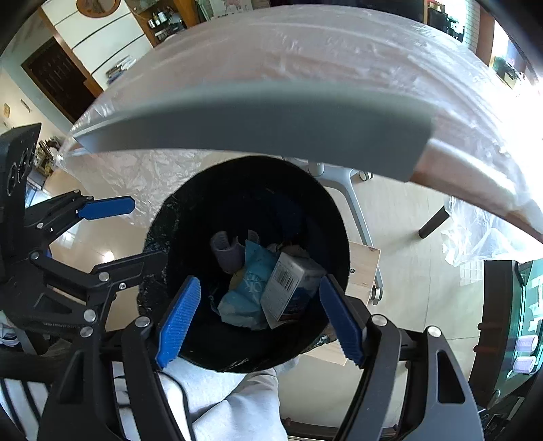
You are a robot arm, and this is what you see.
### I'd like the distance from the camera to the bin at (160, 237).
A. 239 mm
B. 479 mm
A. 239 mm

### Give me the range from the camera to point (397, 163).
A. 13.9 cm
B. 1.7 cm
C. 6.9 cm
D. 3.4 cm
C. 6.9 cm

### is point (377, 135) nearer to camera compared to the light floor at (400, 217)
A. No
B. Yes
B. Yes

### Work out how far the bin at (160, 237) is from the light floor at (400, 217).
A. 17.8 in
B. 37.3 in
B. 37.3 in

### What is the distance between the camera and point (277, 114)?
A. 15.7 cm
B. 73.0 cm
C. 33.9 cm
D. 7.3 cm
D. 7.3 cm

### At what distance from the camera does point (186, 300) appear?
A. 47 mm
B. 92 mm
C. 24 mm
B. 92 mm

